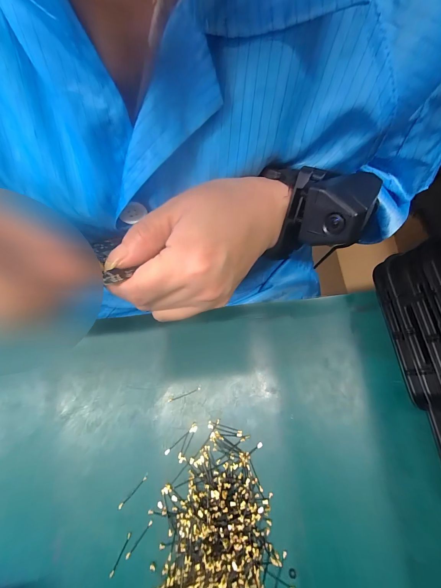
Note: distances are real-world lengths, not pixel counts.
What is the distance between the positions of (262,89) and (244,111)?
1.3 centimetres

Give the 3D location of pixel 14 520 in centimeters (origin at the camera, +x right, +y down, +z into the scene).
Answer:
(-15.0, 16.5, 18.7)

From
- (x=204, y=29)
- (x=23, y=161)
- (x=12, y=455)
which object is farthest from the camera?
(x=12, y=455)

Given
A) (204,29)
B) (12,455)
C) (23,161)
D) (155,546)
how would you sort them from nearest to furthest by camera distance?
(204,29)
(23,161)
(155,546)
(12,455)

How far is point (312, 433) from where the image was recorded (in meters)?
0.20

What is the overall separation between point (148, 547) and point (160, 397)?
3.82 inches

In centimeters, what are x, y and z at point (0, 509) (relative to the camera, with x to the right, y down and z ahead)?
(-16.2, 15.9, 18.9)

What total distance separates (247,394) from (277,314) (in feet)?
0.24

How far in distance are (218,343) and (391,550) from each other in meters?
0.19

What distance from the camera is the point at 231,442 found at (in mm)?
199

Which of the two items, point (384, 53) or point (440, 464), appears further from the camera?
point (440, 464)

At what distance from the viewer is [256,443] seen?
19.8cm

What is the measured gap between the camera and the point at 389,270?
220 millimetres

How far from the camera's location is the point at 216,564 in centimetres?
17.0

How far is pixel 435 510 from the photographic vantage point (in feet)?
0.62

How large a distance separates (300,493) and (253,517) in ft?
0.12

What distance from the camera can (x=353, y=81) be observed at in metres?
0.14

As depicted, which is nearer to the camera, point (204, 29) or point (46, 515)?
point (204, 29)

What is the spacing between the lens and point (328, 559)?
176mm

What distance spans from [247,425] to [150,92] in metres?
0.23

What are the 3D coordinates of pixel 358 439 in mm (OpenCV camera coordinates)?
(108, 113, 199)

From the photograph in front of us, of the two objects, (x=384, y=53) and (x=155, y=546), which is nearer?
(x=384, y=53)

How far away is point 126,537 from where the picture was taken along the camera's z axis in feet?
0.60
